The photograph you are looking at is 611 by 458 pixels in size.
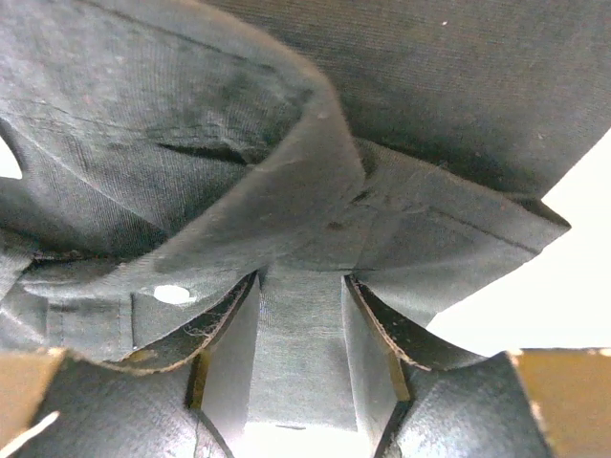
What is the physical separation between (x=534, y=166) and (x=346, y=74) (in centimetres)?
6.7

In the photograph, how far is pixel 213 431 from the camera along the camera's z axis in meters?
0.075

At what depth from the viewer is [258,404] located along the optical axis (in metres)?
0.192

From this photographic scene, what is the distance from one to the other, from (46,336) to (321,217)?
0.382 ft

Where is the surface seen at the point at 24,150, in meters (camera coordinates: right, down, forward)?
(-0.083, -0.023, 0.108)

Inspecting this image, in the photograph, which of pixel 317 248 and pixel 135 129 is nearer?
pixel 135 129

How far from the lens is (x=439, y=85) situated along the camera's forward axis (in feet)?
0.315

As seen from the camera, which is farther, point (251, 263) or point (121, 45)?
point (251, 263)

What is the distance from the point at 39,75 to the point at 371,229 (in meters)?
0.098

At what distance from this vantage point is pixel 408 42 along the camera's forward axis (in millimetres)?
88

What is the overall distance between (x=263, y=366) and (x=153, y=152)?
11.6 centimetres

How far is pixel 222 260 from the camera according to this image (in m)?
0.122

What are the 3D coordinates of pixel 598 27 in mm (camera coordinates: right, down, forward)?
(69, -48, 88)

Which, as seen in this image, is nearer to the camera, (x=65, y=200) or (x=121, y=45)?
(x=121, y=45)

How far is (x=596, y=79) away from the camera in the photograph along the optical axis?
0.094m

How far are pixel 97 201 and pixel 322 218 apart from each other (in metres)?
0.071

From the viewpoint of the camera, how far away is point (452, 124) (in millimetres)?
105

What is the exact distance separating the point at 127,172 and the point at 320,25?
2.53 inches

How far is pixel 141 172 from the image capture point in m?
0.104

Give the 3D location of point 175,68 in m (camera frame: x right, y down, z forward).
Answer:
(-0.029, -0.035, 0.082)

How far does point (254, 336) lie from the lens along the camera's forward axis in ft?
0.443
